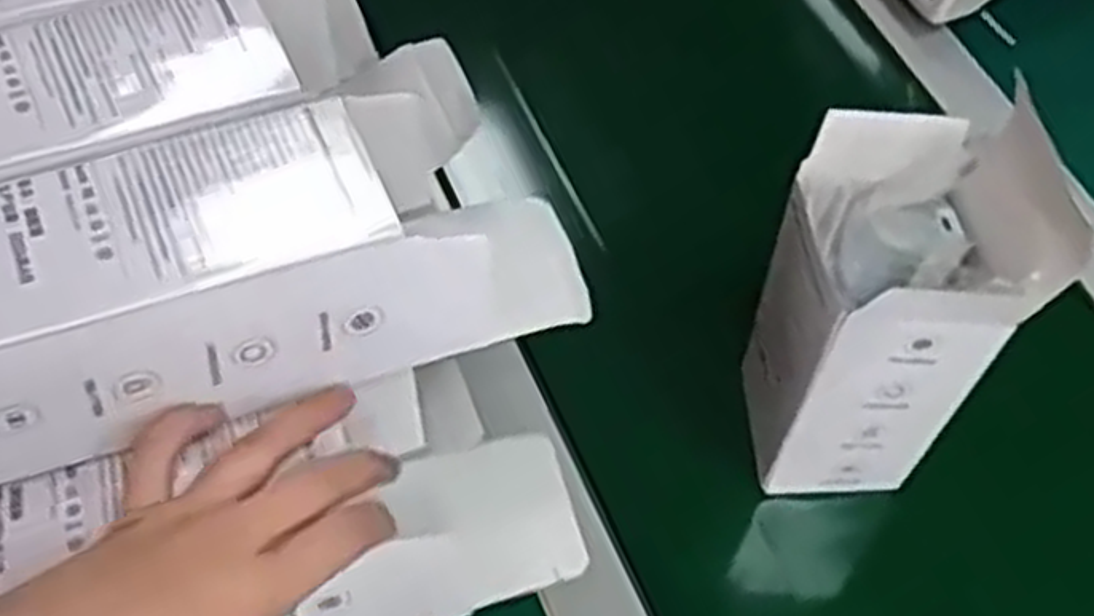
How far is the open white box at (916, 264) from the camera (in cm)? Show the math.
Edges: (890, 113), (890, 493)
Real span ≈ 16.9 cm
Apparent span = 493 − 113 = 380 px
Focal length ≈ 1200 px
Distance from the camera = focal length × real span / apparent span = 1200 × 16.9 / 380 = 53.4 cm
